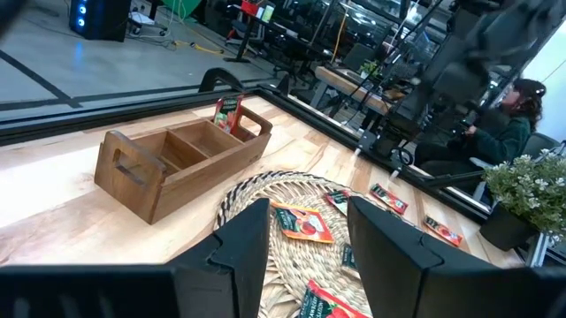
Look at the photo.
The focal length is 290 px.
Looking at the surface at (81, 78) and the surface at (54, 254), what sits nearer the lens is the surface at (54, 254).
Looking at the surface at (274, 18) and the surface at (37, 26), what sits nearer the lens is the surface at (37, 26).
Looking at the surface at (54, 111) and the surface at (103, 14), what sits nearer the lens is the surface at (54, 111).
A straight line from the surface at (280, 140) to the surface at (274, 18) would be 4.12 metres long.
In this image, the depth of the surface at (280, 140) is roughly 0.59 metres.
The surface at (81, 78) lies at a distance from the surface at (54, 254) of about 2.59 metres.
The distance of the surface at (37, 26) from the surface at (54, 111) is about 3.38 metres.
